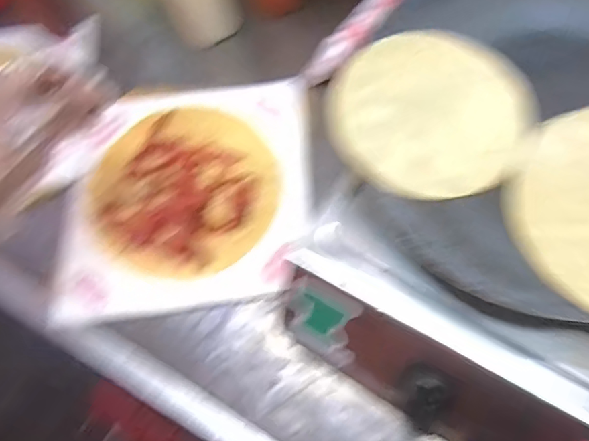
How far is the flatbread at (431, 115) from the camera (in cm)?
42.1
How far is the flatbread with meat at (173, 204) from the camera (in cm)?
56.8
